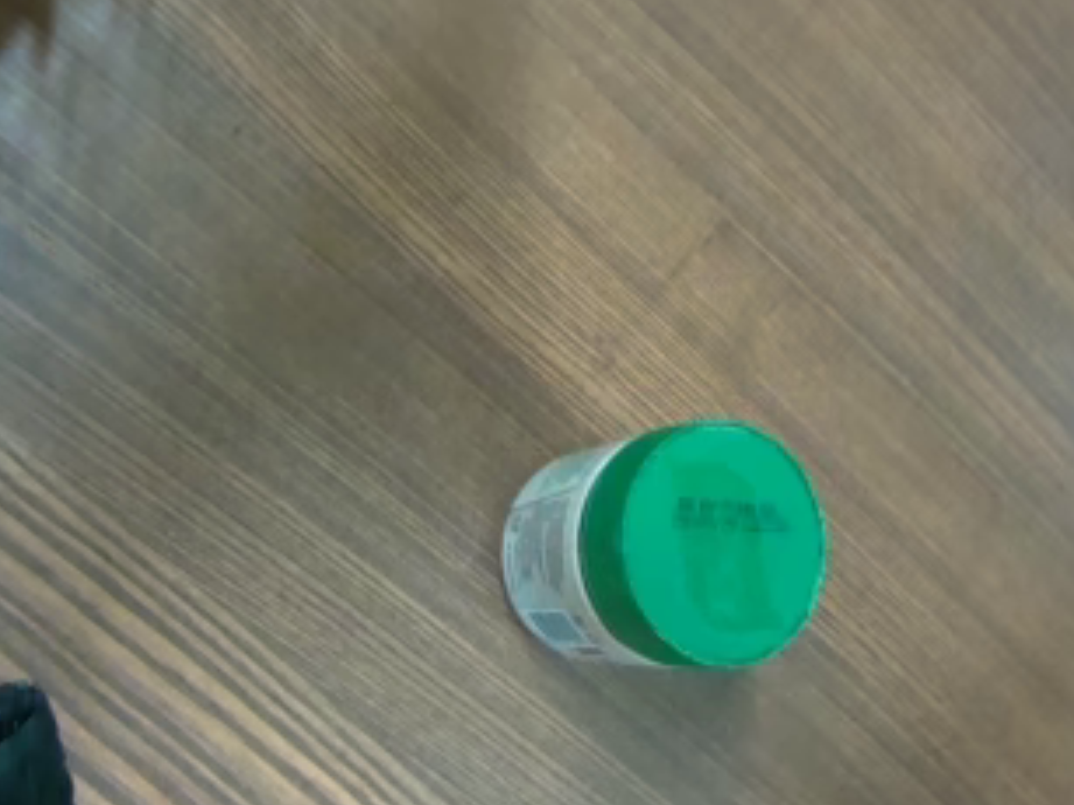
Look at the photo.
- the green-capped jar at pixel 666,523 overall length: 0.097 meters
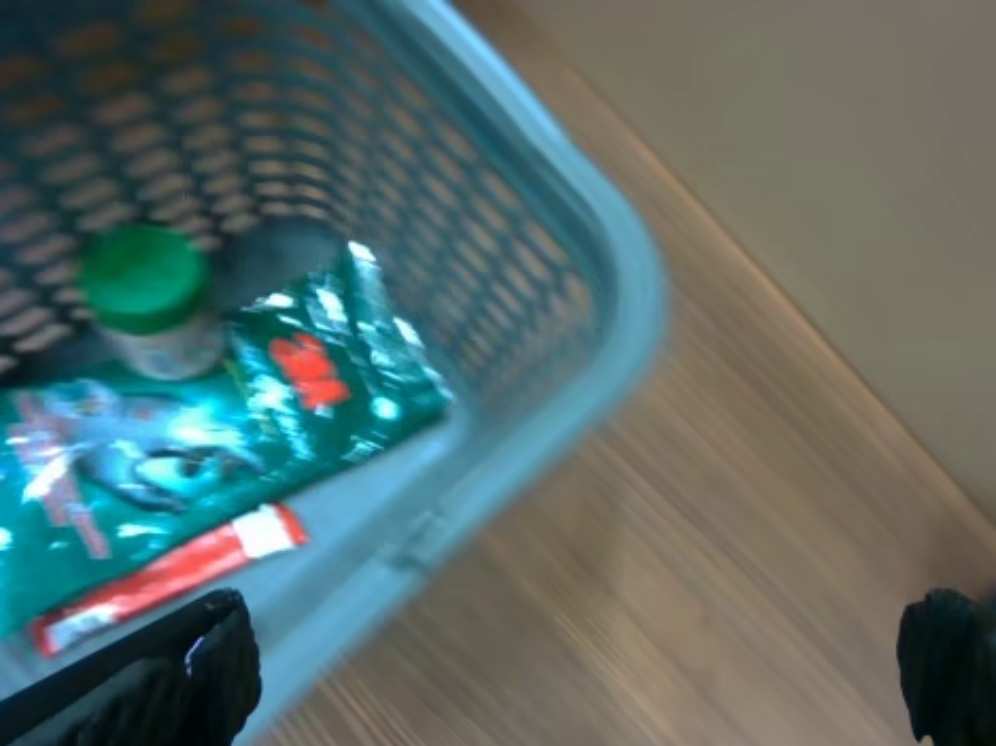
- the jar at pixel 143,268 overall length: 0.098 meters
